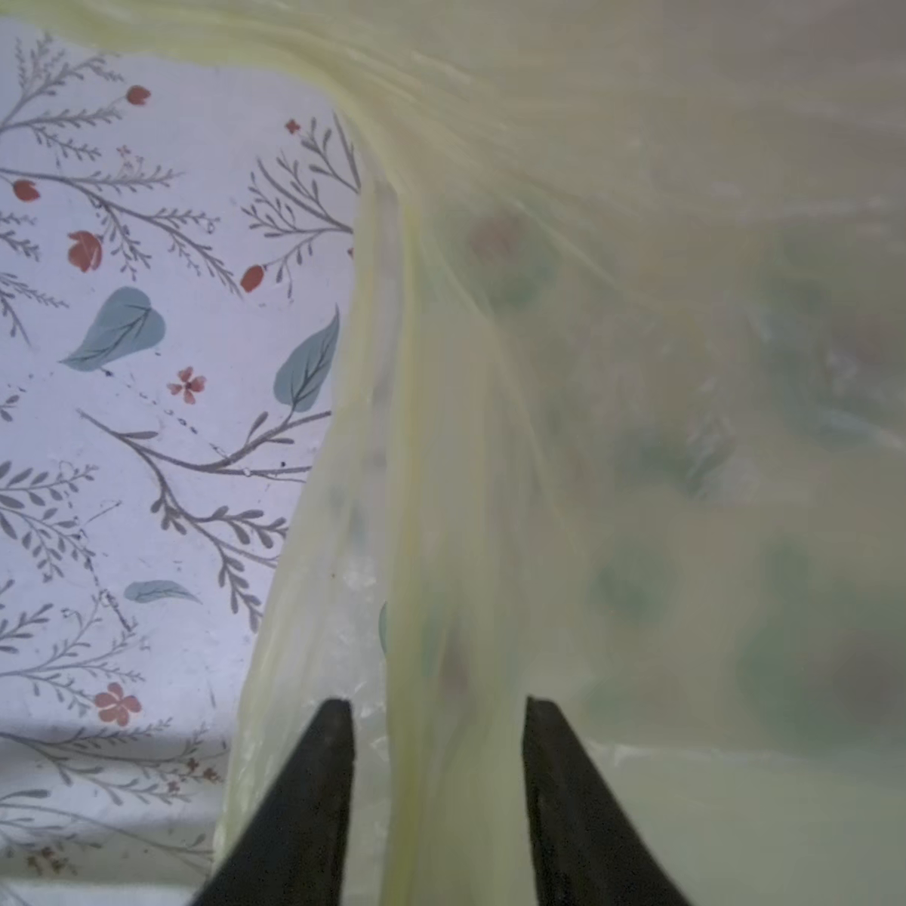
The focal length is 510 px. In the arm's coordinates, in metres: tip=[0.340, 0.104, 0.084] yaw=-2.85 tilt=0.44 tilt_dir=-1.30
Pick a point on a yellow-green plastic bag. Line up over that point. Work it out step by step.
Yellow-green plastic bag: at (740, 479)
Where the gripper would land: (440, 601)
Error right in the picture ≈ 0.098 m
Error up in the picture ≈ 0.038 m
Picture right, in the arm's axes = (cos(yaw), sin(yaw)) = (cos(-2.85), sin(-2.85)) = (-0.958, -0.287)
Picture up, in the arm's axes = (-sin(yaw), cos(yaw)) = (0.287, -0.958)
Move = error right × picture right + error up × picture up = 0.098 × (-0.958, -0.287) + 0.038 × (0.287, -0.958) = (-0.083, -0.065) m
Goal = tip + move = (0.340, 0.104) + (-0.083, -0.065) = (0.257, 0.039) m
Distance to move = √((-0.083)² + (-0.065)²) = 0.105 m
Lined up to begin with (within 0.02 m)? 0.105 ≥ 0.02, so no
